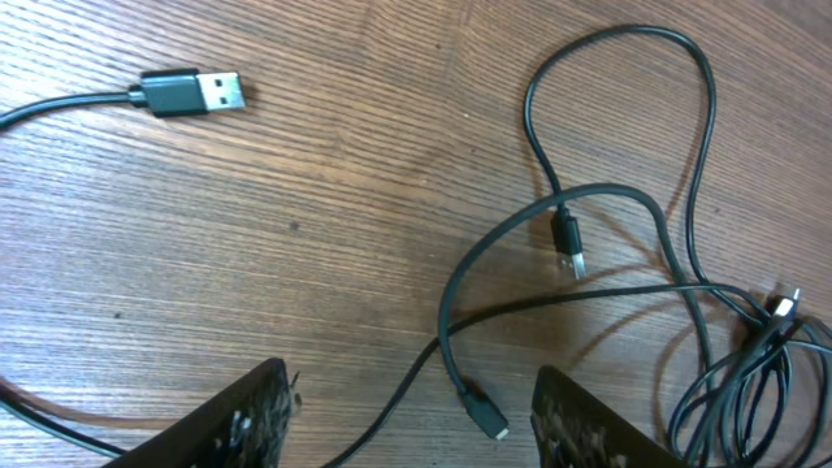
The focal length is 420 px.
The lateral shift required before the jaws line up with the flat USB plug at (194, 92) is 2.9 in left.
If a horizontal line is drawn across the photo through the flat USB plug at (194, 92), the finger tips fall below it.
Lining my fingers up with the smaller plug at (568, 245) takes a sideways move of 2.8 in right.
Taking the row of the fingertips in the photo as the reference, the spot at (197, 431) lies below it.
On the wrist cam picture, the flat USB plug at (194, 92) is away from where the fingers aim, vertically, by 2.1 in up.
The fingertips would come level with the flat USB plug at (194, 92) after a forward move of 3.0 in.
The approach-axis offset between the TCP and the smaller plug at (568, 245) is 4.2 in.
